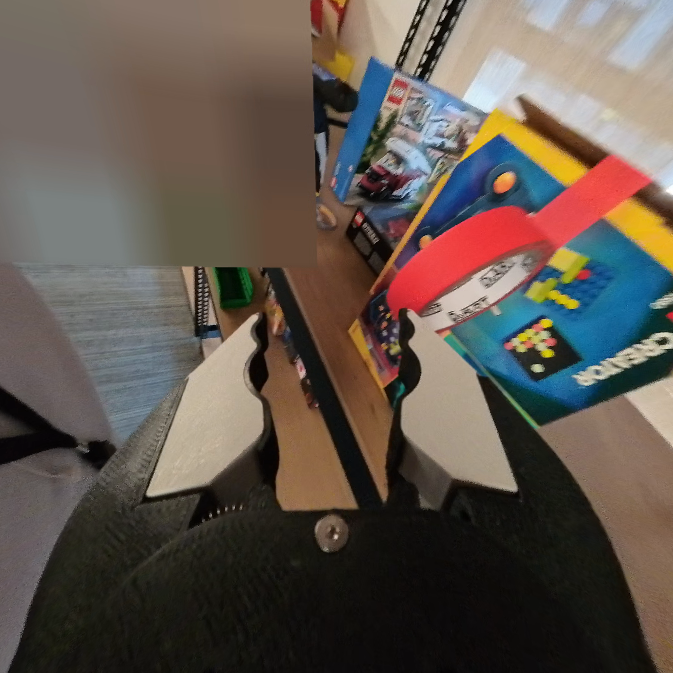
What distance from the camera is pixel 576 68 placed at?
567 mm

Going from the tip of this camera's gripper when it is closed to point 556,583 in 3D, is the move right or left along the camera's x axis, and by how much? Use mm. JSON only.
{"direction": "right", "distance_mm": 38}

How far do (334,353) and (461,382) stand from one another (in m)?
0.27

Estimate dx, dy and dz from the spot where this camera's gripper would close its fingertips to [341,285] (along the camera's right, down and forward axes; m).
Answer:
(0.009, -0.066, 0.284)

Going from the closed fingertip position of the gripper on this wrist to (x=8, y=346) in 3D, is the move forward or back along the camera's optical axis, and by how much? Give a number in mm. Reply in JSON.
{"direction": "forward", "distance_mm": 31}

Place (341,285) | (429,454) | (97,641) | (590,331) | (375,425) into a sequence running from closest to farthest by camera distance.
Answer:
(97,641) < (429,454) < (590,331) < (375,425) < (341,285)

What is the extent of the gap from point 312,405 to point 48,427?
68.4 centimetres

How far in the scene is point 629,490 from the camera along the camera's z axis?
0.40 meters

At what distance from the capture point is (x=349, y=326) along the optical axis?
15.36 inches

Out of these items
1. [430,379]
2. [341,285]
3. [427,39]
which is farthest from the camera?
[427,39]

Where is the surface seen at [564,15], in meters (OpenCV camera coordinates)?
(0.461, -0.649, 0.571)

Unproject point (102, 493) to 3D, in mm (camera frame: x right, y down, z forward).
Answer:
(-50, 33, 60)

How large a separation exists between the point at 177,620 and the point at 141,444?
0.04 m

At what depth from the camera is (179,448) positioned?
0.228 feet

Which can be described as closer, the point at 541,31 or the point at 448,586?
the point at 448,586

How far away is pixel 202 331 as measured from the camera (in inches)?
61.34

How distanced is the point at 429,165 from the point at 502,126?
0.47 metres

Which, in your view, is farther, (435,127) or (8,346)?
(435,127)

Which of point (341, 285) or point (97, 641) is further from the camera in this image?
point (341, 285)

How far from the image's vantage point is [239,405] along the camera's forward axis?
8.1cm

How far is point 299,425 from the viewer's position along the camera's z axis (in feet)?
2.69

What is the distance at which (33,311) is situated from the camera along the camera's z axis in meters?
0.21

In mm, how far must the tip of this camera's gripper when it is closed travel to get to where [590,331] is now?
156

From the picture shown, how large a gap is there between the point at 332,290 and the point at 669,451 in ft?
2.17

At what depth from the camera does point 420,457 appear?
0.07 m

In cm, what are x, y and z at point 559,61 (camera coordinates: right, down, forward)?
(46.3, -57.3, 58.7)

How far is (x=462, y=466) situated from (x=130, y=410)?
155.7 centimetres
